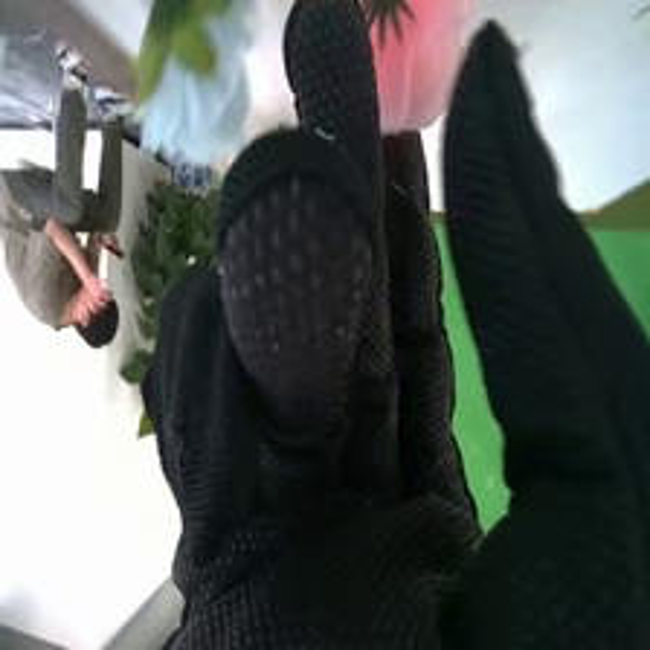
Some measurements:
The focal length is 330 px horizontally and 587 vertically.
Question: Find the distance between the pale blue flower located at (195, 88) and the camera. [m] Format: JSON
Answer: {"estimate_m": 0.11}

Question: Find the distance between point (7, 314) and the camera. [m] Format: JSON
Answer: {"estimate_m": 2.47}

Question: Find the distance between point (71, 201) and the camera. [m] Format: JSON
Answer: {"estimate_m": 1.72}

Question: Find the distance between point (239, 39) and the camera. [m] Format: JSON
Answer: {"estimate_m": 0.12}

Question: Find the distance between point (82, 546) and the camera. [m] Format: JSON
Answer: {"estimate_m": 2.51}

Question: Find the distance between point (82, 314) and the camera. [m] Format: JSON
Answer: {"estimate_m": 1.83}

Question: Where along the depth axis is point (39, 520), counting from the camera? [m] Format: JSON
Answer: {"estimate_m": 2.51}

